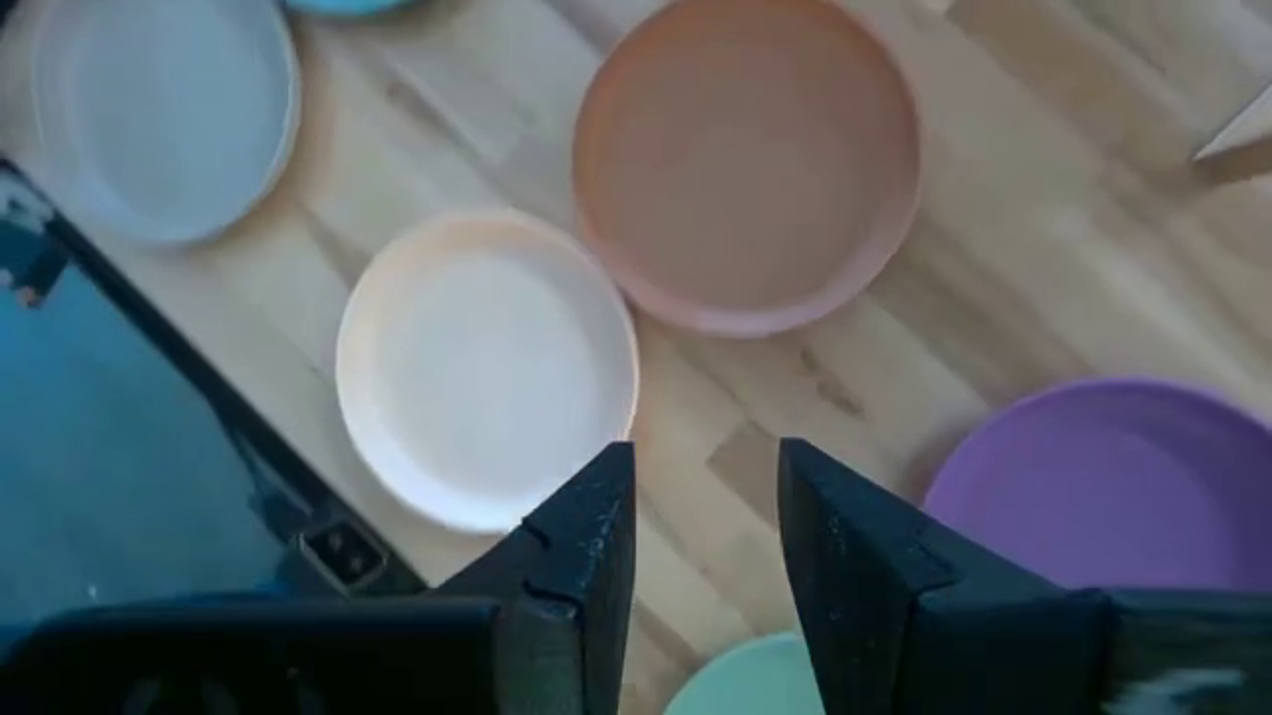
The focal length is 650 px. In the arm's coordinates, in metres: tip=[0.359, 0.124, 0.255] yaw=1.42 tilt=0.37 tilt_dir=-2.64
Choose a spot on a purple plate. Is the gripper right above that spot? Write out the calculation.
Purple plate: pixel (1106, 483)
Going straight down, the gripper lands at: (771, 360)
Error right in the picture ≈ 0.176 m
Error up in the picture ≈ -0.063 m
Picture right, in the arm's axes = (cos(yaw), sin(yaw)) = (cos(1.42), sin(1.42)) = (0.150, 0.989)
Picture up, in the arm's axes = (-sin(yaw), cos(yaw)) = (-0.989, 0.150)
Move = error right * picture right + error up * picture up = 0.176 * (0.150, 0.989) + (-0.063) * (-0.989, 0.150) = (0.089, 0.165) m
Goal = tip + move = (0.359, 0.124) + (0.089, 0.165) = (0.448, 0.289) m
Distance to move = sqrt(0.089^2 + 0.165^2) = 0.187 m
Lined up (within 0.02 m)? 0.187 >= 0.02, so no
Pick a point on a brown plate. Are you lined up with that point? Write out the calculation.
Brown plate: pixel (748, 132)
Going straight down, the gripper lands at: (771, 360)
Error right in the picture ≈ -0.014 m
Error up in the picture ≈ 0.128 m
Picture right, in the arm's axes = (cos(yaw), sin(yaw)) = (cos(1.42), sin(1.42)) = (0.150, 0.989)
Picture up, in the arm's axes = (-sin(yaw), cos(yaw)) = (-0.989, 0.150)
Move = error right * picture right + error up * picture up = -0.014 * (0.150, 0.989) + 0.128 * (-0.989, 0.150) = (-0.129, 0.005) m
Goal = tip + move = (0.359, 0.124) + (-0.129, 0.005) = (0.230, 0.129) m
Distance to move = sqrt((-0.129)^2 + 0.005^2) = 0.129 m
Lined up (within 0.02 m)? 0.129 >= 0.02, so no
